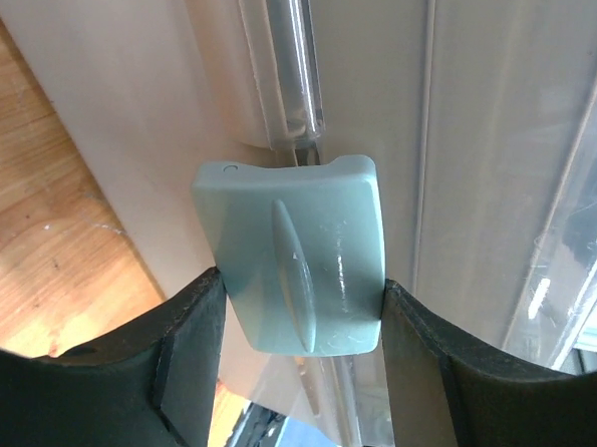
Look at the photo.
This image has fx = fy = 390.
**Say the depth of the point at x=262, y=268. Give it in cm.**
12.4 cm

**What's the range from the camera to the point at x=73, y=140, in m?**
0.164 m

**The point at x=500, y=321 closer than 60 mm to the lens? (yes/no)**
No

